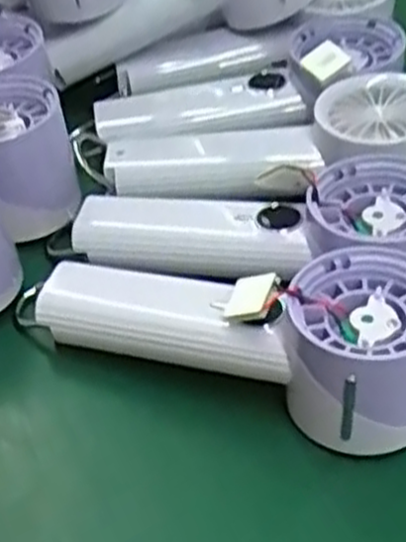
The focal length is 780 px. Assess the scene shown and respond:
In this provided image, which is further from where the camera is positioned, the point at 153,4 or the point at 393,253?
the point at 153,4

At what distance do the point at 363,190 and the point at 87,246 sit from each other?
134 millimetres

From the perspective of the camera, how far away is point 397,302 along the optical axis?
1.040ft

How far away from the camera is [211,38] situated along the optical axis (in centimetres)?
50.0

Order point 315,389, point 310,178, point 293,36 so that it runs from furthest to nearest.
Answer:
1. point 293,36
2. point 310,178
3. point 315,389

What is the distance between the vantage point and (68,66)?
48.2cm

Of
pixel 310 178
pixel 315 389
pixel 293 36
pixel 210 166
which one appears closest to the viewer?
pixel 315 389

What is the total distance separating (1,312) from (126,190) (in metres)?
0.095

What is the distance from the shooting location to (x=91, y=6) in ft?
1.542

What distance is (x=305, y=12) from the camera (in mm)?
479

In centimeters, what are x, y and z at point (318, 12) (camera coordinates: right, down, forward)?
(6.6, -14.8, 47.9)

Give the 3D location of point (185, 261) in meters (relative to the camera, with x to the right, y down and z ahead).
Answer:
(-0.008, -0.004, 0.368)

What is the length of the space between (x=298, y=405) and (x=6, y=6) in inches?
12.49

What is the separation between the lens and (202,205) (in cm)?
39.3

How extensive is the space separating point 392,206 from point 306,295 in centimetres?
7.3

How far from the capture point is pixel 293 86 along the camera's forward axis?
1.491 ft

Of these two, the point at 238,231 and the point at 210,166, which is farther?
the point at 210,166

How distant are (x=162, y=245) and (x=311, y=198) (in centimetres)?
7.3

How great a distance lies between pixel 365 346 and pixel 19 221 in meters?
0.188

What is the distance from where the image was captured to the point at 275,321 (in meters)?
0.319

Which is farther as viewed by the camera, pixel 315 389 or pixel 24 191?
pixel 24 191

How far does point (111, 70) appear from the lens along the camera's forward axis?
49.8 centimetres

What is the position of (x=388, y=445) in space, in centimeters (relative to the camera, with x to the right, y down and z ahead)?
(7.6, 7.1, 31.5)
